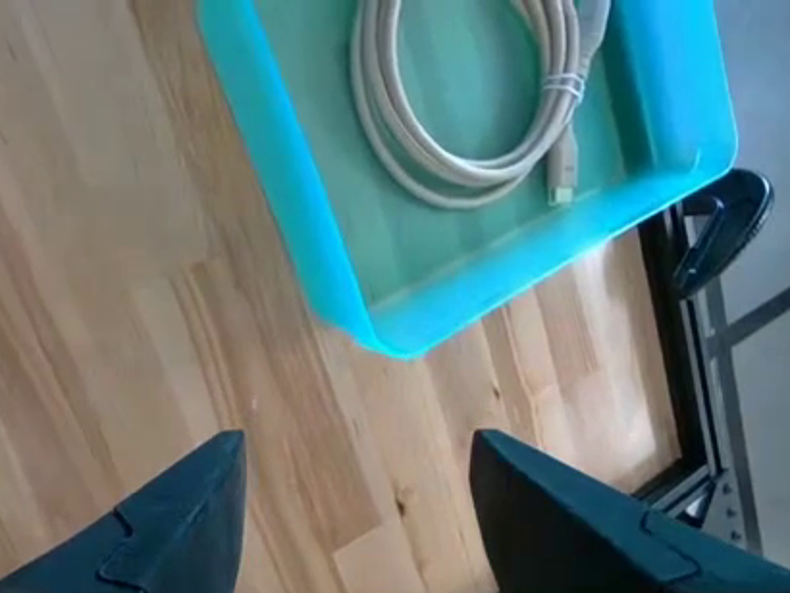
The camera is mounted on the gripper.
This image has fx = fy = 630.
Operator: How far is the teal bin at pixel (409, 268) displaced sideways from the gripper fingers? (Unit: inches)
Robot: 1.7 inches to the right
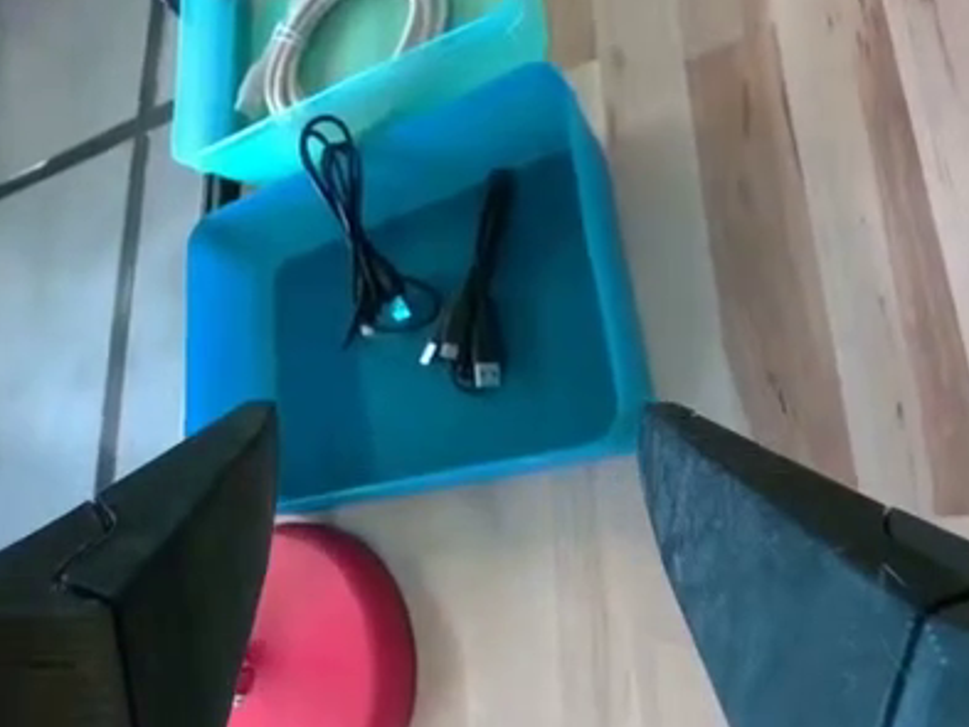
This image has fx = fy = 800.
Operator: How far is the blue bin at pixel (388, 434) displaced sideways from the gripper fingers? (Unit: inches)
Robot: 0.5 inches to the left
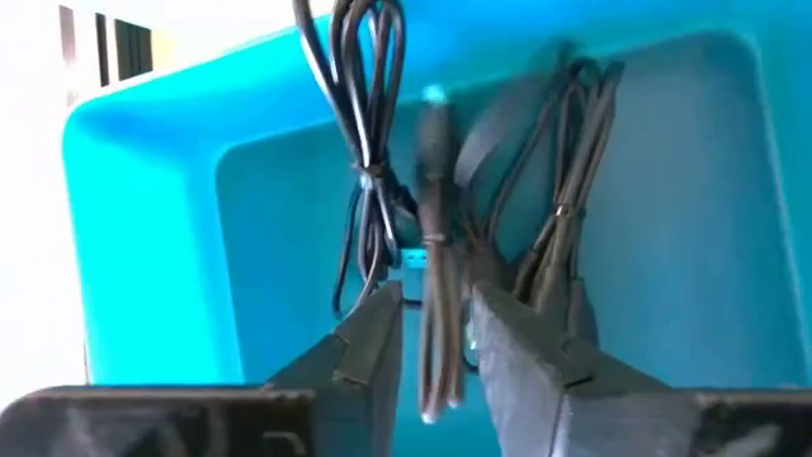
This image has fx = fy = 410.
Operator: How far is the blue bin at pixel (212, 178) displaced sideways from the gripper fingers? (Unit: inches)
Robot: 4.3 inches to the left
